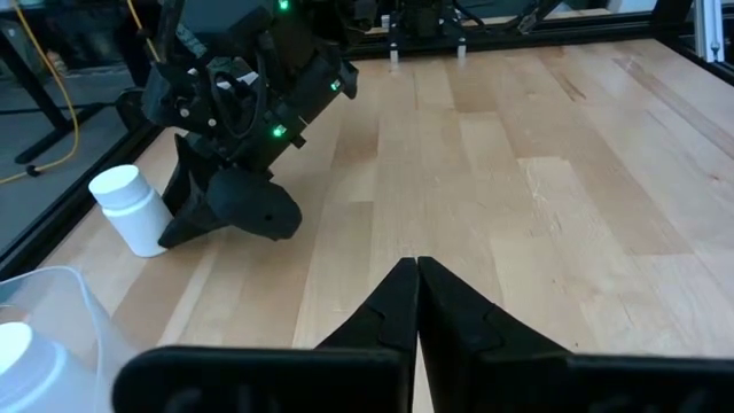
Depth comparison between the point at <129, 195> and the point at <18, 193>: which is farther?
Answer:
The point at <18, 193>, I'd say.
Estimate the camera's range to the point at <22, 162>. Answer in cm.
Answer:
About 208.7 centimetres.
please estimate depth for the point at <412, 225>
Answer in cm.
Answer:
Approximately 31.1 centimetres.
